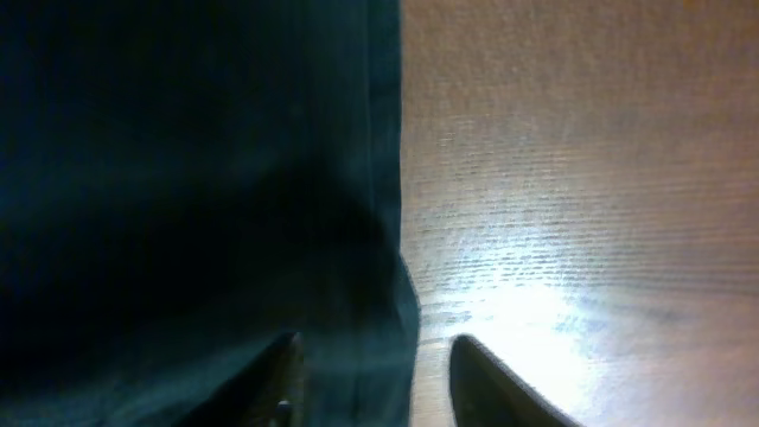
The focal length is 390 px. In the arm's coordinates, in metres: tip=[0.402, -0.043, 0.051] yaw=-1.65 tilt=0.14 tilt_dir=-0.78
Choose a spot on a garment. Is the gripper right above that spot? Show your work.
Garment: pixel (202, 114)
Going straight down, the gripper lands at: (362, 251)
Gap right in the picture: about -0.055 m
Gap up in the picture: about 0.053 m
Picture right, in the arm's axes = (cos(yaw), sin(yaw)) = (cos(-1.65), sin(-1.65)) = (-0.079, -0.997)
Picture up, in the arm's axes = (-sin(yaw), cos(yaw)) = (0.997, -0.079)
Move = gap right * picture right + gap up * picture up = -0.055 * (-0.079, -0.997) + 0.053 * (0.997, -0.079) = (0.057, 0.051) m
New position = tip + move = (0.402, -0.043) + (0.057, 0.051) = (0.459, 0.008) m
Length of the move = sqrt(0.057^2 + 0.051^2) = 0.076 m
Lined up (within 0.02 m)? 0.076 >= 0.02, so no
